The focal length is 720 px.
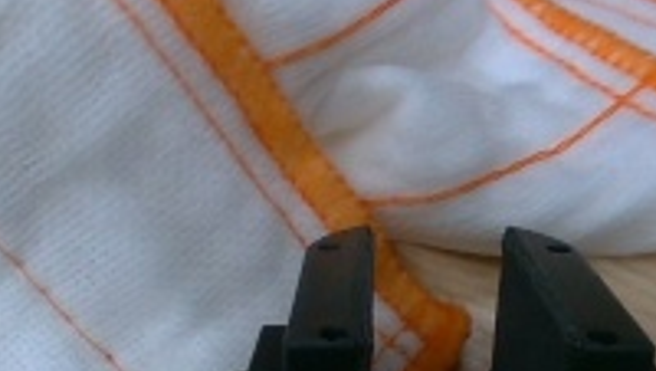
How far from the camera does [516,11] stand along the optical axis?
0.14 m

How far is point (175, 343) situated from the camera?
95 mm

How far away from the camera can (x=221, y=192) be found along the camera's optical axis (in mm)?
115

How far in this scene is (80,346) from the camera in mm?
107

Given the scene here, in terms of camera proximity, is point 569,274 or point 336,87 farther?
point 336,87

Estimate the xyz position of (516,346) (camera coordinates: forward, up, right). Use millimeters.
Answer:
(84, -20, 23)

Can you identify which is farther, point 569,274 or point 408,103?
point 408,103

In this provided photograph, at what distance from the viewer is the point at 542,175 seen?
0.384 feet

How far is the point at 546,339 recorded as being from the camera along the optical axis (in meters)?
0.07

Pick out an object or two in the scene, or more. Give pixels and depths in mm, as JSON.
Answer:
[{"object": "cloth", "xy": [411, 343], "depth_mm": 109}]

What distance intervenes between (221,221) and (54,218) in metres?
0.03

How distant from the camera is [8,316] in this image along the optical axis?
107 millimetres

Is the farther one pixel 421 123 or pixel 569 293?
pixel 421 123

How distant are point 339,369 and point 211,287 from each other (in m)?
0.03

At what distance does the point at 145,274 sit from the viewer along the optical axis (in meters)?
0.11

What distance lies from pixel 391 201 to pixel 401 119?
14 millimetres

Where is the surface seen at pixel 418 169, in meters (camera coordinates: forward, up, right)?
(0.121, 0.003, 0.015)

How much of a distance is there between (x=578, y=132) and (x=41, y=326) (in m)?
0.09
